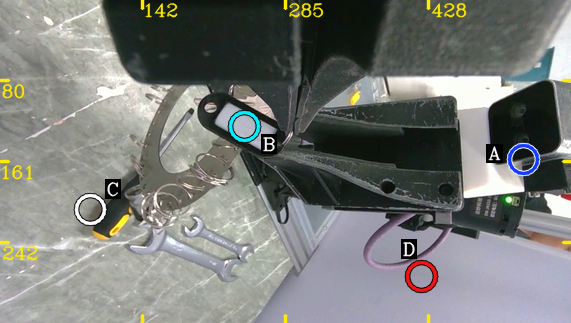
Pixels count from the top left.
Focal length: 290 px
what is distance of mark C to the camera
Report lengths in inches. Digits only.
13.3

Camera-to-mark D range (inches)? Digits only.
23.4

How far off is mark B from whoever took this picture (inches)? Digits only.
6.7

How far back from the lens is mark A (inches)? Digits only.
6.4

